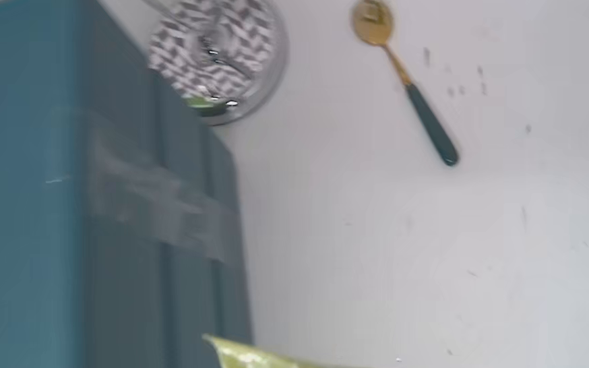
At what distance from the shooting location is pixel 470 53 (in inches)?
17.81

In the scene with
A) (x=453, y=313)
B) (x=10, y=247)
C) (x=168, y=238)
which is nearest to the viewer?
(x=10, y=247)

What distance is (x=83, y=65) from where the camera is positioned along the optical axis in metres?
0.216

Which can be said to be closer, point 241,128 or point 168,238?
point 168,238

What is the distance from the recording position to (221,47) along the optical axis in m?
0.481

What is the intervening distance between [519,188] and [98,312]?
359 millimetres

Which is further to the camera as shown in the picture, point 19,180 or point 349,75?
point 349,75

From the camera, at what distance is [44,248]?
188 millimetres

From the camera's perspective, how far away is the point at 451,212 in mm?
405

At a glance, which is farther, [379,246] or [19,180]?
[379,246]

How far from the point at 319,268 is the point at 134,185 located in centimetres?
21.1

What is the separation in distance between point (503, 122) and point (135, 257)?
0.353m

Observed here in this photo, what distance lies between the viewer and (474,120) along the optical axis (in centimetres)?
42.8

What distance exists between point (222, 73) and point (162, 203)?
0.237 meters

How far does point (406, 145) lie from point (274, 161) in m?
0.128

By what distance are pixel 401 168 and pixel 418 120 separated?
46 mm

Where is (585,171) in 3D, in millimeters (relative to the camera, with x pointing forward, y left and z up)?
(401, -263, 11)

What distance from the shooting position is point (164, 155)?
0.919ft

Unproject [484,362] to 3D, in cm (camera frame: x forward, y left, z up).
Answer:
(36.4, -15.4, -13.4)

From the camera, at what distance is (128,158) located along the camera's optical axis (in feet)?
0.776

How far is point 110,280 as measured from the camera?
203 millimetres

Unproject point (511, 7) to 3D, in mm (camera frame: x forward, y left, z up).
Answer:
(463, -226, 171)

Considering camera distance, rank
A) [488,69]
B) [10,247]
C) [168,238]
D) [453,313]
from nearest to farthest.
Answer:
[10,247] < [168,238] < [453,313] < [488,69]
